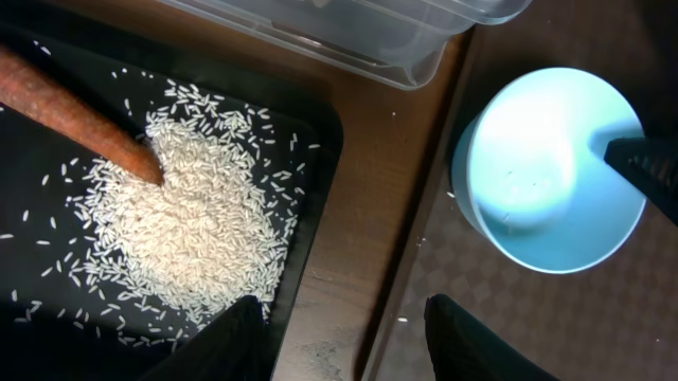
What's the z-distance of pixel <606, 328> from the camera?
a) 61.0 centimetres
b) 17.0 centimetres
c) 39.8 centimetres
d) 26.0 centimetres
d)
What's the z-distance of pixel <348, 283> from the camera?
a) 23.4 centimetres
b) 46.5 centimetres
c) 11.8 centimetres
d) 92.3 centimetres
a)
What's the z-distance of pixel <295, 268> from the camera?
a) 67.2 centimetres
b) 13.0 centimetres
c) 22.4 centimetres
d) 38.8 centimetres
c)
